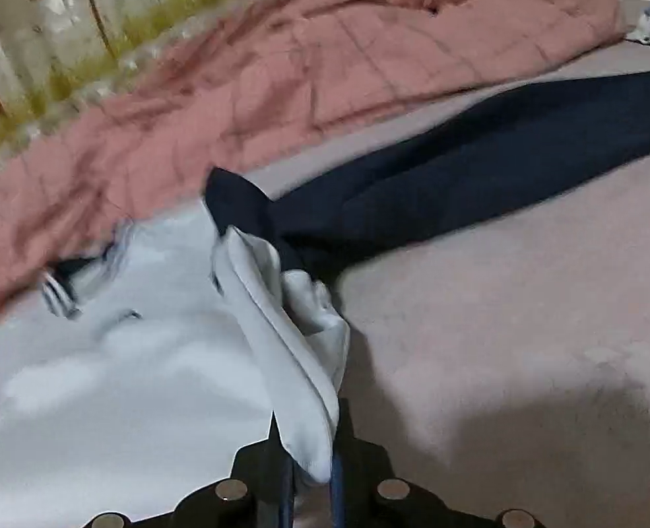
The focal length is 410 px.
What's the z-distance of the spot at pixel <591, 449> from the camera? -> 10.2 centimetres.
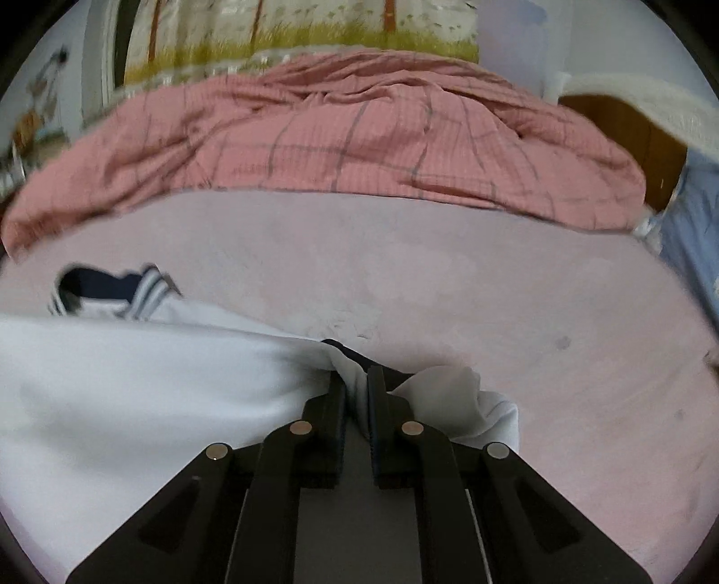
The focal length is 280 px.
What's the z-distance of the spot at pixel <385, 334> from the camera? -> 18.2 centimetres.
